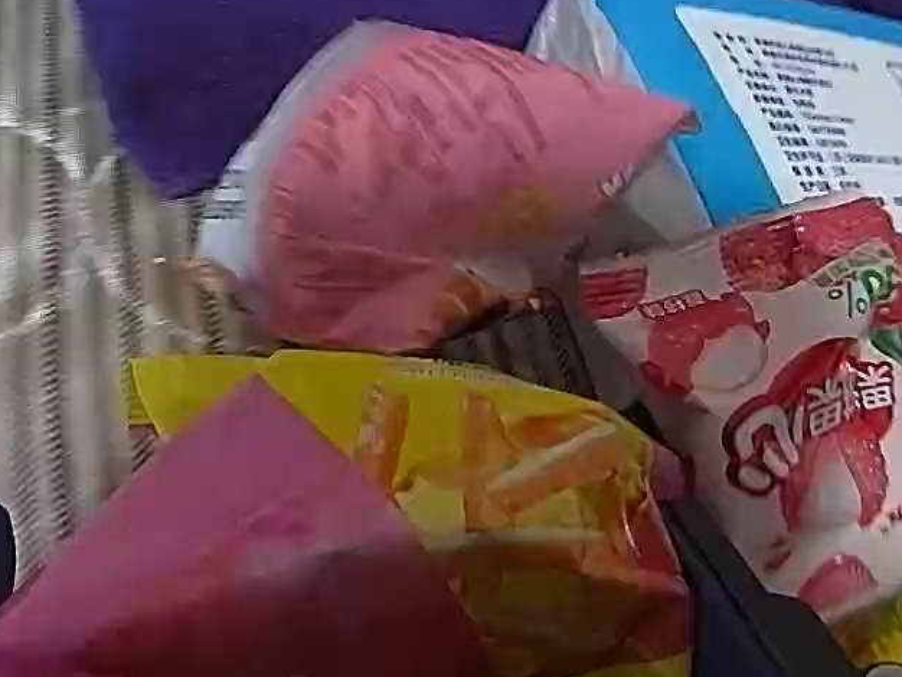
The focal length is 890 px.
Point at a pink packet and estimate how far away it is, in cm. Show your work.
Location: (398, 196)
Edge pixels: (310, 63), (534, 270)
Size in the image = sqrt((534 - 310)^2 + (270 - 63)^2) = 305 px
Physical size ≈ 5.3 cm
Distance from the camera = focal length * physical size / size in the image = 890 * 5.3 / 305 = 15.5 cm
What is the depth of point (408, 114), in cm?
14.7
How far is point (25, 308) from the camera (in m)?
0.172
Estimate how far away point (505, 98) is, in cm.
15.0
